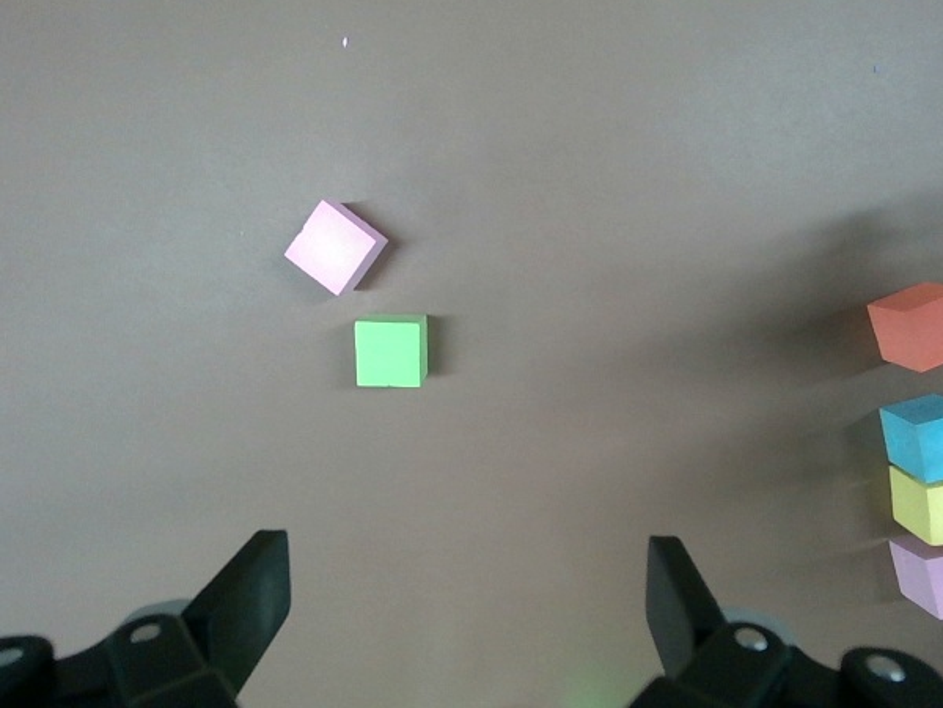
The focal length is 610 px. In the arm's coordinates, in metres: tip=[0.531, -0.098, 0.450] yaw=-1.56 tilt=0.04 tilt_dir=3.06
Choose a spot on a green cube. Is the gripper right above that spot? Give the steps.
Green cube: at (393, 354)
Spot straight below the gripper: (499, 339)
Gap right in the image ≈ -0.096 m
Gap up in the image ≈ -0.005 m
Image right, in the arm's axes = (cos(yaw), sin(yaw)) = (cos(-1.56), sin(-1.56)) = (0.011, -1.000)
Image up, in the arm's axes = (-sin(yaw), cos(yaw)) = (1.000, 0.011)
Move = gap right * image right + gap up * image up = -0.096 * (0.011, -1.000) + (-0.005) * (1.000, 0.011) = (-0.006, 0.096) m
New position = tip + move = (0.531, -0.098) + (-0.006, 0.096) = (0.525, -0.002) m
Length of the move = sqrt((-0.006)^2 + 0.096^2) = 0.096 m
Lined up (within 0.02 m)? 0.096 >= 0.02, so no
